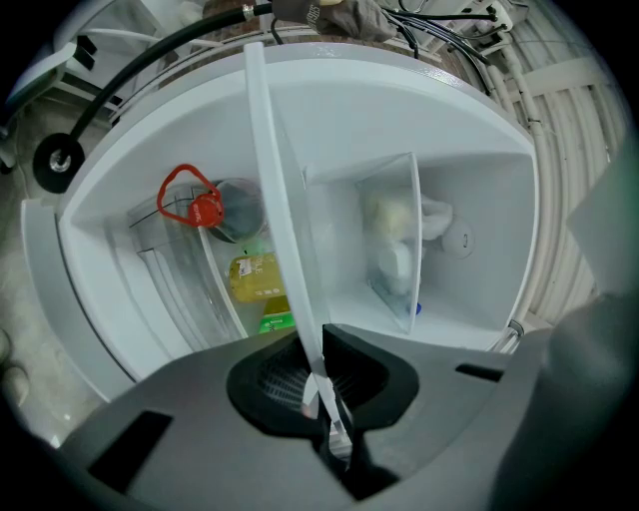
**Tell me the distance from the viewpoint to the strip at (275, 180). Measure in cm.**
6.1

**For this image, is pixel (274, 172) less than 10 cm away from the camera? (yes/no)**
Yes

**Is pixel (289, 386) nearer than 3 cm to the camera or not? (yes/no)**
No

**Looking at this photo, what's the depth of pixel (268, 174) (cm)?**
6.1

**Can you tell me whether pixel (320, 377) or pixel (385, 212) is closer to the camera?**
pixel (320, 377)

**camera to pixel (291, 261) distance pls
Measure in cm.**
6.9

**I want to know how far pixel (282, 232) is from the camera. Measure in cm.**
6.6

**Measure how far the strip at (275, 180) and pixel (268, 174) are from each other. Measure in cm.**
0.4

